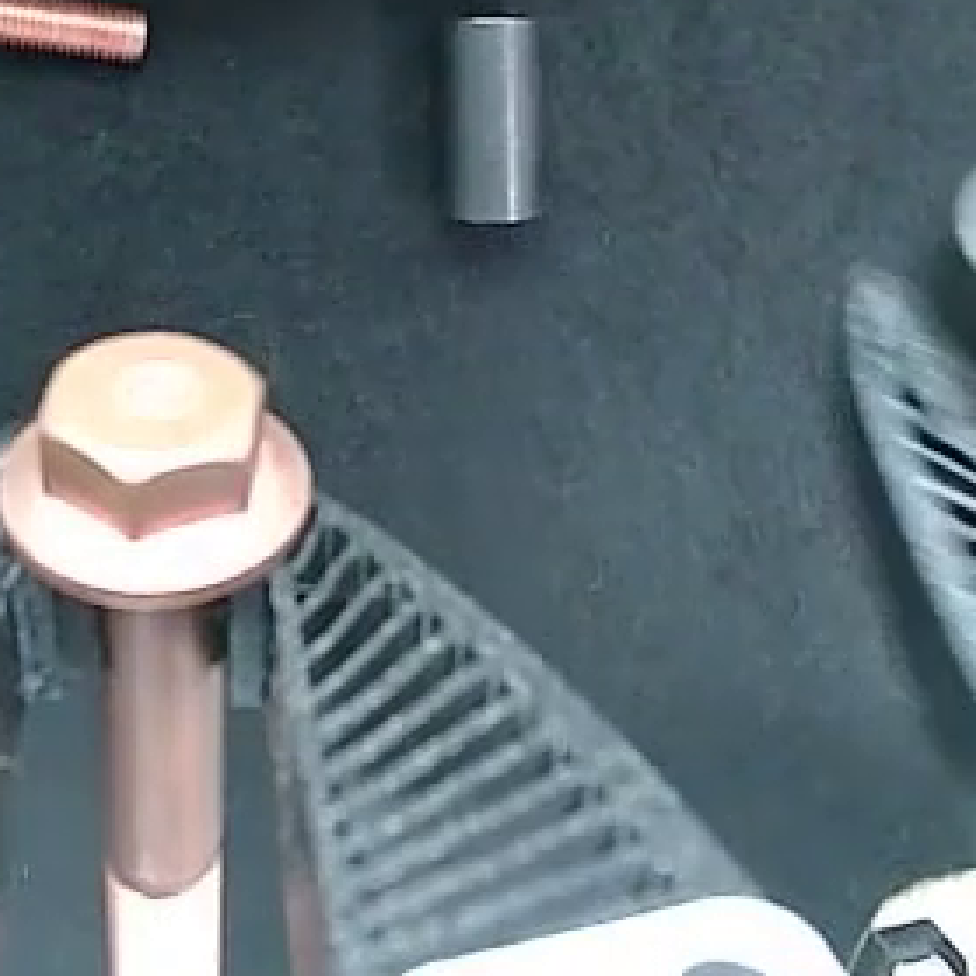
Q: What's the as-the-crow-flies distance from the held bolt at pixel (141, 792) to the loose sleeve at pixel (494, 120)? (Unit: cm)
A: I get 15.5 centimeters.
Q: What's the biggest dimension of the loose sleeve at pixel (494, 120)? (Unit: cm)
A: close to 3.4 centimeters
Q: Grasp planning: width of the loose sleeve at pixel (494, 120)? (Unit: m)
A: 0.015 meters or so.
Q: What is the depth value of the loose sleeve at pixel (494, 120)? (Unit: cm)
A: Roughly 26.1 centimeters from the viewpoint.
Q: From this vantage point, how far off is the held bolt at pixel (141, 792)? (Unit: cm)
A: Somewhere near 12.9 centimeters.
